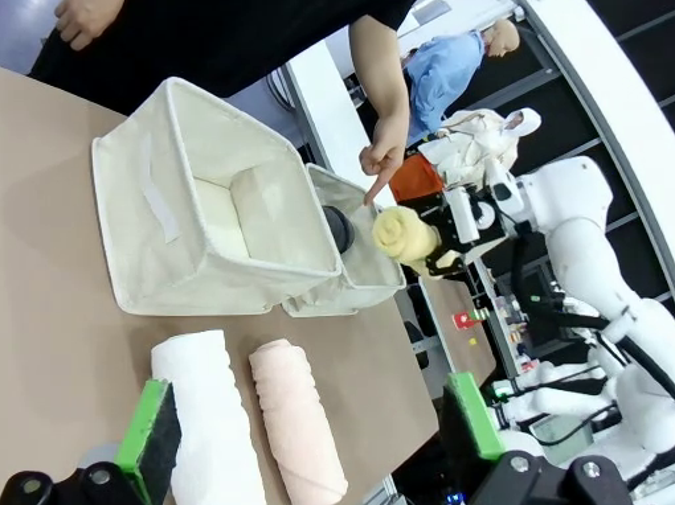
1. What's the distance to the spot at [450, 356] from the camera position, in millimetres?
1918
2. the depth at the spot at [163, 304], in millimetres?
477
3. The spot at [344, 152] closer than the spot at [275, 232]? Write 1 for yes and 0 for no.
0
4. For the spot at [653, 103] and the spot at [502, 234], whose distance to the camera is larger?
spot at [653, 103]
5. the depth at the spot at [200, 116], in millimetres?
535
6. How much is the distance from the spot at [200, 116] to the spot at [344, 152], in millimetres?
954
